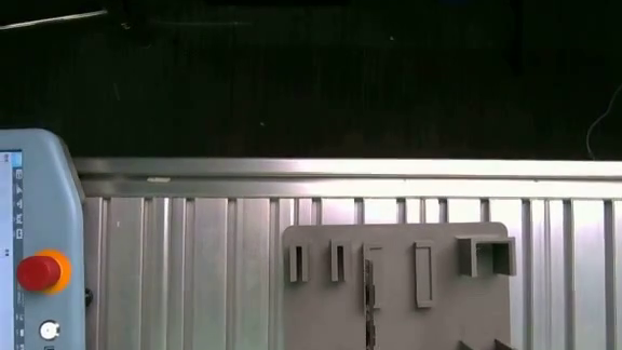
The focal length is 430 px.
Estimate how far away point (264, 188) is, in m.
0.400
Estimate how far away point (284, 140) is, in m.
1.185
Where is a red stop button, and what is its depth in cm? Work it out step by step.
Position in the image: (39, 272)
Opposite edges: (39, 256), (39, 291)
Span in pixels = 291 - 256 = 35 px
Real span ≈ 2.8 cm
Depth = focal length × real span / span in pixels = 430 × 2.8 / 35 = 34.4 cm
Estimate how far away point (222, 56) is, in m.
1.192
